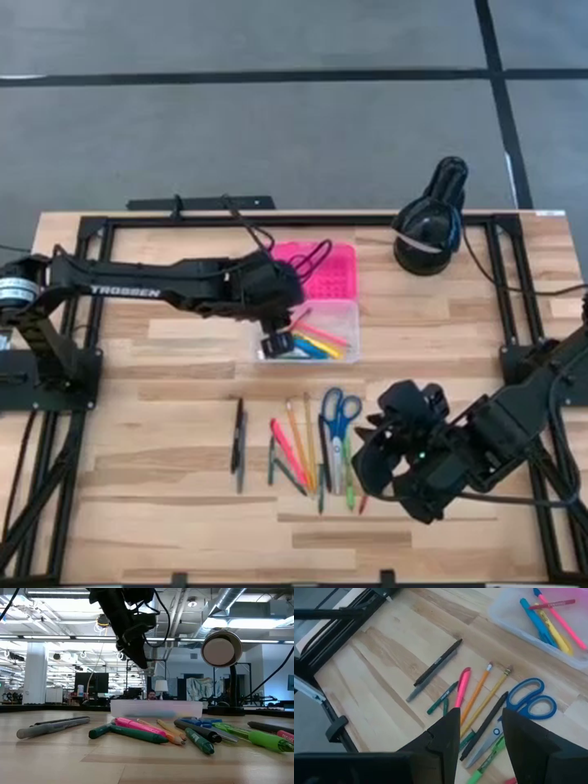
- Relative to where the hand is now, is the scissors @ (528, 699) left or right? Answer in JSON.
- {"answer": "right"}
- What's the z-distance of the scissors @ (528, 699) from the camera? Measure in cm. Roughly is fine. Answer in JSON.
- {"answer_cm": 31}
